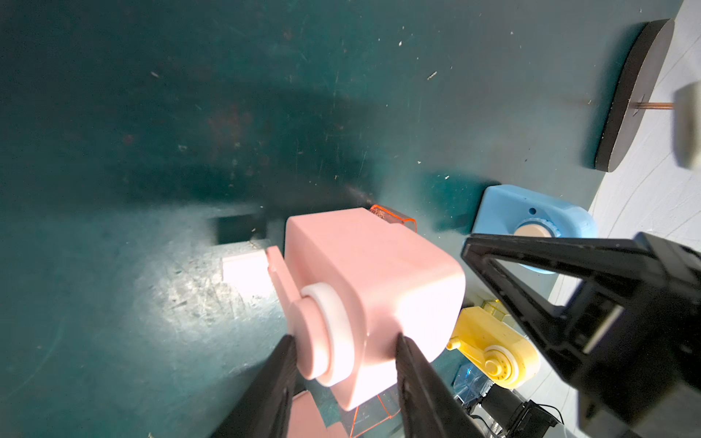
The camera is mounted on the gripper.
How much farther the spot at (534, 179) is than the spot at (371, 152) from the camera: 15 cm.
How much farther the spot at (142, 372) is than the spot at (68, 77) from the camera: 4 cm.
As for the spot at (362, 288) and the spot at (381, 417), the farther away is the spot at (381, 417).
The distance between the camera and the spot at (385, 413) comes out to 30 cm.
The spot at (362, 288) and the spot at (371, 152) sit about 9 cm from each other.
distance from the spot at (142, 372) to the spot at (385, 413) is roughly 28 cm
